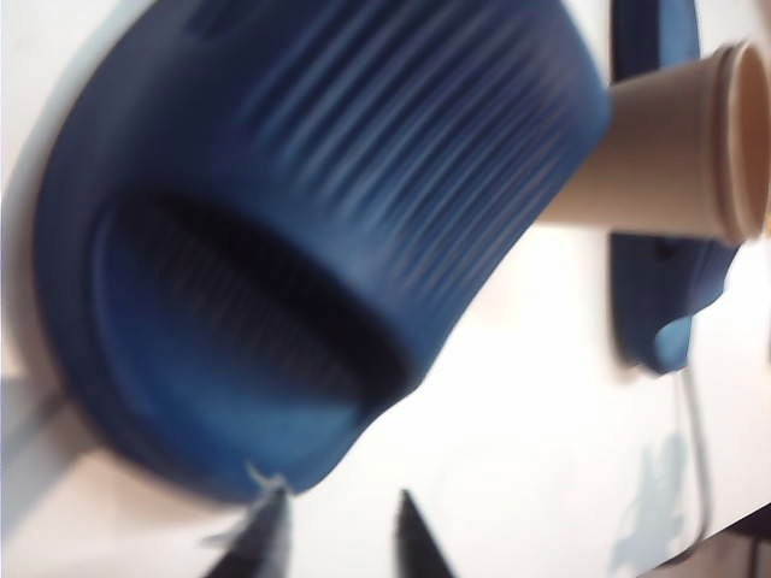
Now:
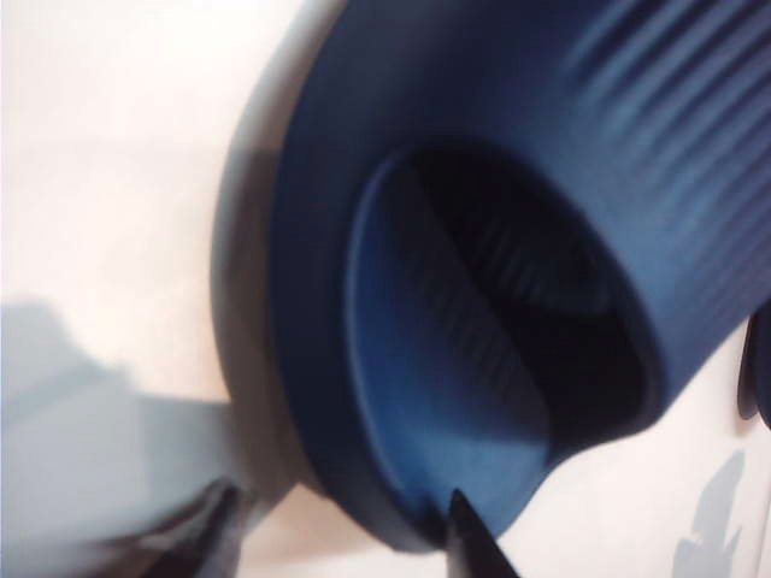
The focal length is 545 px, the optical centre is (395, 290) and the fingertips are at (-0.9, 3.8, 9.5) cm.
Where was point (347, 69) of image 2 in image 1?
[85, 134]
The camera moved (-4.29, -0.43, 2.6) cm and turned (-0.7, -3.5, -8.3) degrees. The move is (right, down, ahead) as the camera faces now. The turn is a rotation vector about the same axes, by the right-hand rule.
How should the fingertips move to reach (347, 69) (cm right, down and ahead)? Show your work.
In image 1: (85, 134)
Lens distortion: small
With the camera's turn undone = (85, 134) rotated by (0.7, 3.5, 8.3) degrees = (152, 92)
Shift in x = 152 - 347 = -195 px
Pixels from centre = 152 - 395 = -243 px
Depth = (focal length * move right - pixels from centre * move ahead) / shift = (545 * (-4.29) - (-243) * 2.6) / (-195) = (-2338.05 - (-631.8)) / (-195) = -1706.25 / (-195) = 8.8 cm
Right of the camera = (x - centre x) * depth / focal length = (347 - 395) * 8.8 / 545 = -0.8 cm
Down from the camera = (y - centre y) * depth / focal length = (69 - 290) * 8.8 / 545 = -3.6 cm
From the fingertips = (right, down, depth) - fingertips = (-0.8, -3.6, 8.8) - (-0.9, 3.8, 9.5) = (0.1, -7.4, -0.7) cm
Would closing now pinch that exact spot? no
